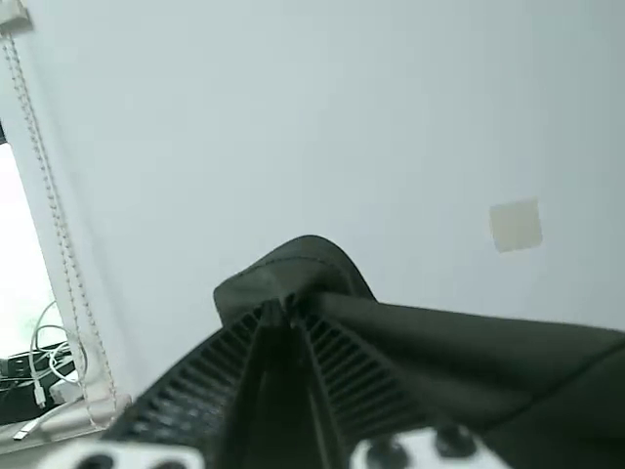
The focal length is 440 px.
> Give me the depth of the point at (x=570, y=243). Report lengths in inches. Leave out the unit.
23.0
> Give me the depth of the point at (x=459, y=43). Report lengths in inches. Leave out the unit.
21.5
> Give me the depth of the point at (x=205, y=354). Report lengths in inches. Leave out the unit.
4.1
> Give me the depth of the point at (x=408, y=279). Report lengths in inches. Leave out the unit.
22.9
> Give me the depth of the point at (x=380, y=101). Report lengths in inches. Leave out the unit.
21.4
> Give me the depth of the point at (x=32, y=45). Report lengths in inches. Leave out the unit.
20.4
